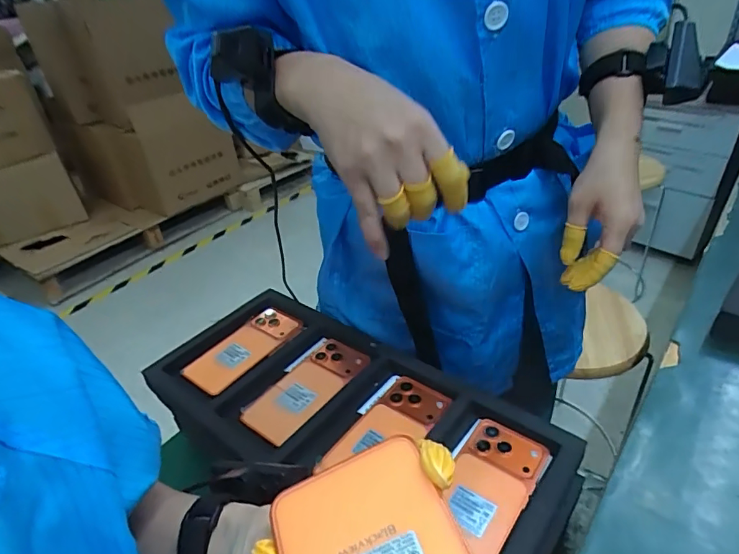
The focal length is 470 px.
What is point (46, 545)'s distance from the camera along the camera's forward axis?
20.6cm

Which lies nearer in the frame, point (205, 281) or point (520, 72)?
point (520, 72)

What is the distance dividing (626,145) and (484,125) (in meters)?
0.139

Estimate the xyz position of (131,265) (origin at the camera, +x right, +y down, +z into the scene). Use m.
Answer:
(-0.920, -0.044, 1.816)

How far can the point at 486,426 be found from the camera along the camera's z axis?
0.503 meters

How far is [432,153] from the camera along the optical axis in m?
0.306

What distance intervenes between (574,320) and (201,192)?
5.666ft

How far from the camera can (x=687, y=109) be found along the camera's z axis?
1338mm

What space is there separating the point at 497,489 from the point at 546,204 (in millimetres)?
293

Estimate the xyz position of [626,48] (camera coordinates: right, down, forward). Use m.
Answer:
(0.243, -0.216, 0.445)

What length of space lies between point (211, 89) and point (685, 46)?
442 millimetres

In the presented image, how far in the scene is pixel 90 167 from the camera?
1.880 metres

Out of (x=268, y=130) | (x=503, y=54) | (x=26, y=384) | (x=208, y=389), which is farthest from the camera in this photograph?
(x=208, y=389)

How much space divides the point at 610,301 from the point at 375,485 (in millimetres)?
836

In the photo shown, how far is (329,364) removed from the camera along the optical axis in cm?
60.1

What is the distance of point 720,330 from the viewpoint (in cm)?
44.5

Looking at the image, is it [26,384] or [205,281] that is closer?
[26,384]

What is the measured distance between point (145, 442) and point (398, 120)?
0.839 ft

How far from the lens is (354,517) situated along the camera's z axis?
8.27 inches

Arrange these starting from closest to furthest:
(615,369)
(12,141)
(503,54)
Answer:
1. (503,54)
2. (615,369)
3. (12,141)

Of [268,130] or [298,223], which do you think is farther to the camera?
[298,223]

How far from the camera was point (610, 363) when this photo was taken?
2.673ft

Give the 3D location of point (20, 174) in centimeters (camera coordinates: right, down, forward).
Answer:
(-123.7, -36.3, 166.5)
